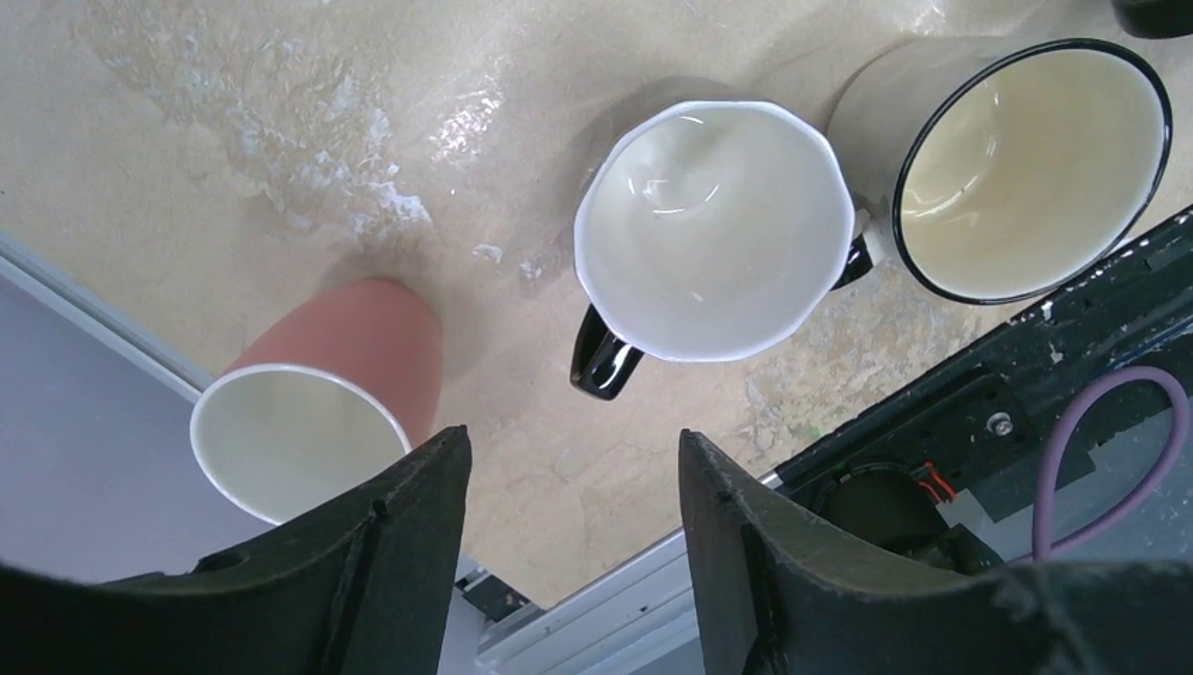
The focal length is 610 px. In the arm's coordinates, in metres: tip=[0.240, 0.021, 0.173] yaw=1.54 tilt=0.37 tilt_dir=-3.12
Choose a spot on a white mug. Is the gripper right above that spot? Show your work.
White mug: pixel (713, 217)
Where the gripper would land: (592, 238)
Offset right in the image ≈ 0.055 m
Offset up in the image ≈ 0.016 m
Image right, in the arm's axes = (cos(yaw), sin(yaw)) = (cos(1.54), sin(1.54)) = (0.031, 1.000)
Image up, in the arm's axes = (-sin(yaw), cos(yaw)) = (-1.000, 0.031)
Move = offset right * image right + offset up * image up = 0.055 * (0.031, 1.000) + 0.016 * (-1.000, 0.031) = (-0.014, 0.055) m
New position = tip + move = (0.240, 0.021) + (-0.014, 0.055) = (0.226, 0.076) m
Length of the move = sqrt((-0.014)^2 + 0.055^2) = 0.057 m
Lined up (within 0.02 m)? 0.057 >= 0.02, so no
